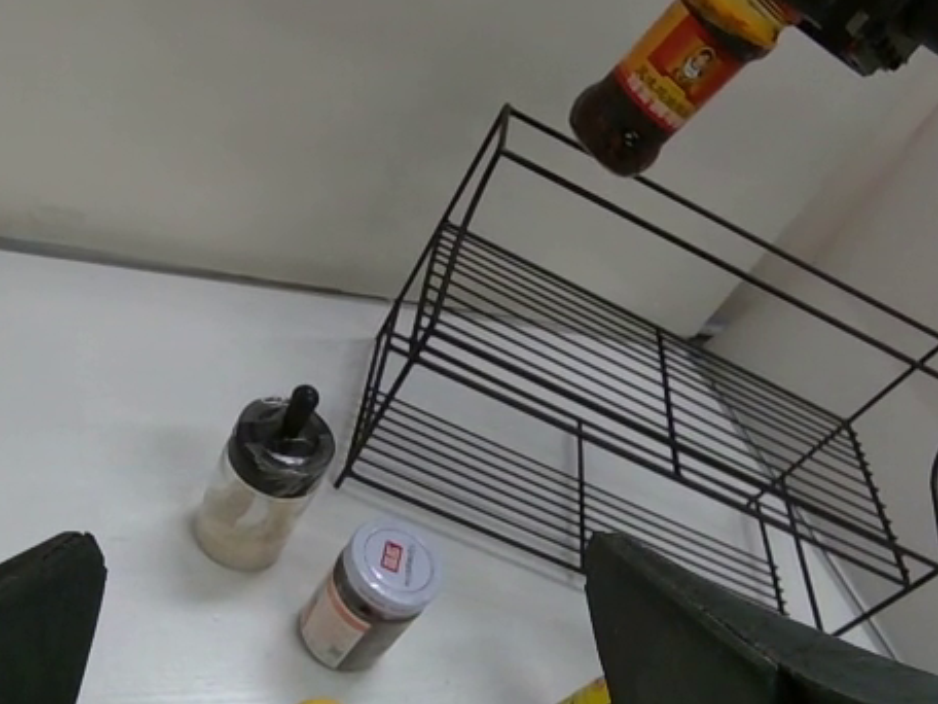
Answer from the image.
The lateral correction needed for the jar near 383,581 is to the right.
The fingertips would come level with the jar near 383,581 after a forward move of 15.6 centimeters.
